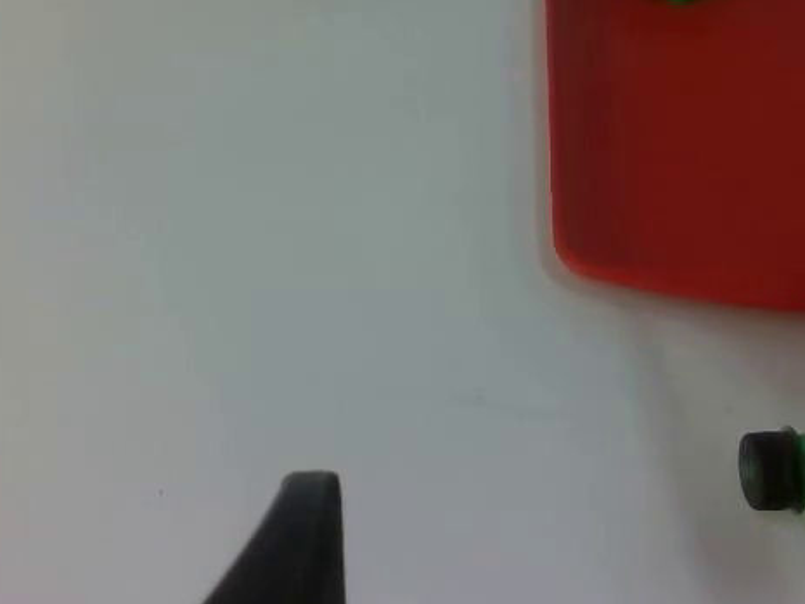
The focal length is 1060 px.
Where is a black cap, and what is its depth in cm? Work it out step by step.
Position in the image: (771, 457)
Endpoints: (768, 431), (776, 509)
Span in the image = √((776 − 768)² + (509 − 431)²) = 78 px
Physical span ≈ 2.9 cm
Depth = focal length × physical span ÷ span in the image = 1060 × 2.9 ÷ 78 = 39.4 cm
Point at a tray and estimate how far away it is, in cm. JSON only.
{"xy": [721, 173], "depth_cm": 53.4}
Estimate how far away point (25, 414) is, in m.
0.465
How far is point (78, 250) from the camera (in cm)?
52.4
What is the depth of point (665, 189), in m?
0.528
